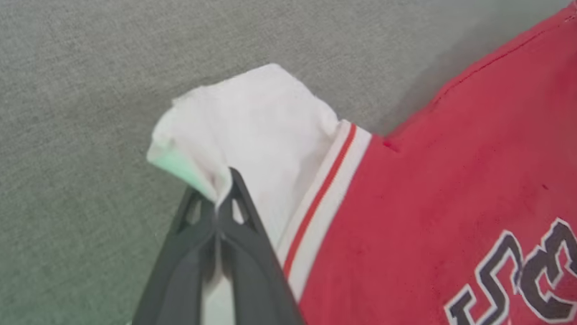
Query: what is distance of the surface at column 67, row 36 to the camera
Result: 6.1 in
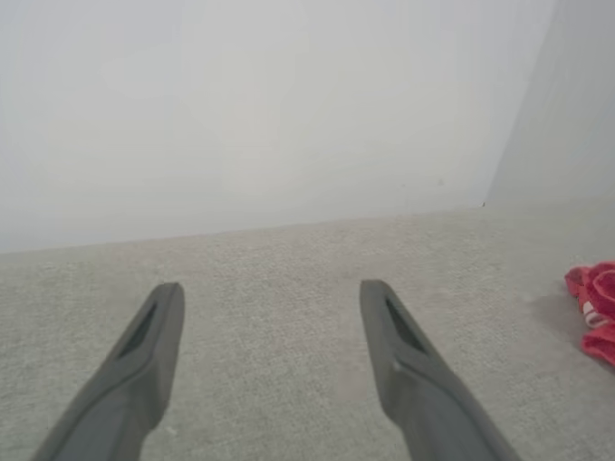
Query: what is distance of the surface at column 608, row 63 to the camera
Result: 25.2 in
